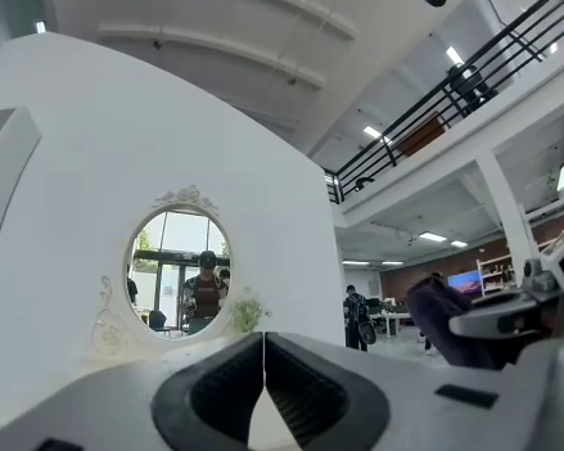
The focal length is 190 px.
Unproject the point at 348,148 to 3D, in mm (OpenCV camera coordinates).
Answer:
(1964, -2242, 5382)

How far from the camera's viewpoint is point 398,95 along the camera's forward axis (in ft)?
12.792

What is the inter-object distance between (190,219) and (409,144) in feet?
11.468

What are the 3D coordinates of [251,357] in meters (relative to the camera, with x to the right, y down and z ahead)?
(-0.014, 0.066, 0.084)

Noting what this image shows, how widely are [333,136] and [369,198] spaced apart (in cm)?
268.0

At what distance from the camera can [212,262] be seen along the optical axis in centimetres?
84.0

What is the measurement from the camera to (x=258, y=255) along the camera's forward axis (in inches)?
36.68

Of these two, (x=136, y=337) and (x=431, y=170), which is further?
(x=431, y=170)

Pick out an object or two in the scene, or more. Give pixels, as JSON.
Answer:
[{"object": "oval mirror", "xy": [180, 265]}]

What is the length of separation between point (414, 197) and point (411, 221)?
1.774 meters

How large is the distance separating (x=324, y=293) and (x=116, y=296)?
101.6cm

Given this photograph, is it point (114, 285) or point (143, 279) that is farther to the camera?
point (143, 279)

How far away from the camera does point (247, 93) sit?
4.524 meters

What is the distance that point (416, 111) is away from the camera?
2.757m

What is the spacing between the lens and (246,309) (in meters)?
0.701

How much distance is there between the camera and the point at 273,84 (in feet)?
14.260

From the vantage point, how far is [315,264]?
1.096 m

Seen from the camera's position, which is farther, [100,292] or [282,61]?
[282,61]
